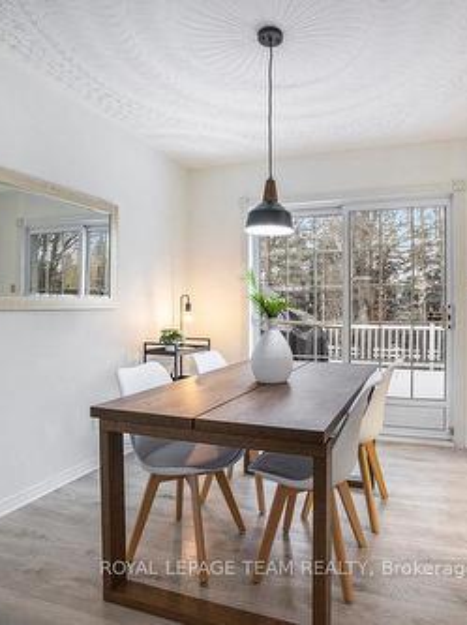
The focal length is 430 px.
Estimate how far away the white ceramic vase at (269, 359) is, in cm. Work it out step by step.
Opposite edges: (272, 327), (272, 384)
True size: about 29.4 cm
Size in the image = 384 - 327 = 57 px
Depth = focal length * true size / size in the image = 430 * 29.4 / 57 = 221.8 cm
